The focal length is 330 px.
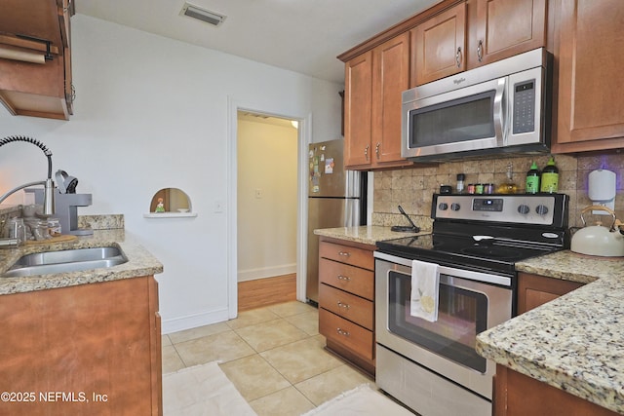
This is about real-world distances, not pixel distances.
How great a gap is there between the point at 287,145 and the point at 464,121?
3188mm

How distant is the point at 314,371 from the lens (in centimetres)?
215

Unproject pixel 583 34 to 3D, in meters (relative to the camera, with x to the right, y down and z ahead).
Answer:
(1.18, -0.75, 1.42)

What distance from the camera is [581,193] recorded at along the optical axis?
166cm

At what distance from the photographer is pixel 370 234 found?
2219 mm

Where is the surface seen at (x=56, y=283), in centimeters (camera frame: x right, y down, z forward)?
(-84, 25, 108)

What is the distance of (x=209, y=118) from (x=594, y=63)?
2.59 metres

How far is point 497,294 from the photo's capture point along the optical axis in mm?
1370

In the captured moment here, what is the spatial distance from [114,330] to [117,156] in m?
1.73

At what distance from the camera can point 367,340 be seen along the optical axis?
2.03 m

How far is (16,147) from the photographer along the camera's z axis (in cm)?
216

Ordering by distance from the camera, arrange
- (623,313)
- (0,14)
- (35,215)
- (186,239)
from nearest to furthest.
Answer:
(623,313) < (0,14) < (35,215) < (186,239)

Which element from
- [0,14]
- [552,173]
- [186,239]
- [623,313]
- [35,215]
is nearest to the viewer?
[623,313]

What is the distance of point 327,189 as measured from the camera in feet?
10.6

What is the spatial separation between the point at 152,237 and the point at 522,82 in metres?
2.68

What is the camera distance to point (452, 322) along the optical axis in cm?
155

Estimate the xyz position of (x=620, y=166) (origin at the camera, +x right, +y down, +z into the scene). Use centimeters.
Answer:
(145, -20, 154)

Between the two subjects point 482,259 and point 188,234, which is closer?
point 482,259

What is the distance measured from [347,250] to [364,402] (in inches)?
34.5

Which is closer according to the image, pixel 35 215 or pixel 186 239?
pixel 35 215

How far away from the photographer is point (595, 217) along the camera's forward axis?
1.62 metres

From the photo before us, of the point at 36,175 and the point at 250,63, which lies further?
the point at 250,63

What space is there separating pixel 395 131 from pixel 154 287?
5.78 ft
